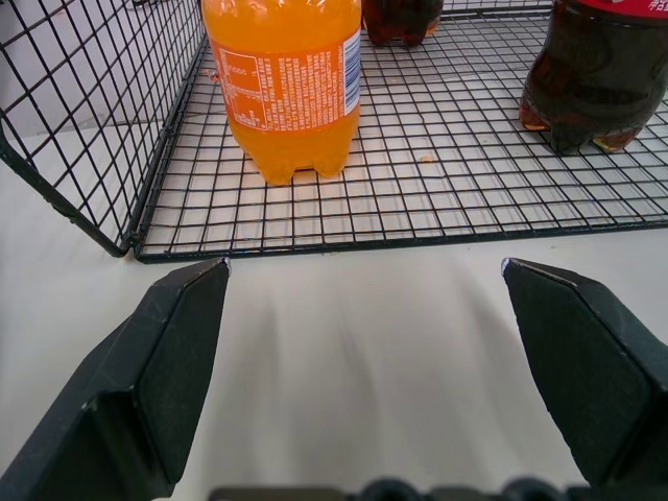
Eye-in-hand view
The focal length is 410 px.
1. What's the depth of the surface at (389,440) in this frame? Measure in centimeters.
~12.1 cm
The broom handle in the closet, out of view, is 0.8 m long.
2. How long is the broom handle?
0.8 m
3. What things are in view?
A black wire rack or basket, a bottle of orange drink, two bottles of dark drink, and the gripper's two black fingers.
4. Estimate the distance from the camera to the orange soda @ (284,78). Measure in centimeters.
~16.2 cm
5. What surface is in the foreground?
A smooth white surface
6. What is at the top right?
A bottle of dark drink with a red label
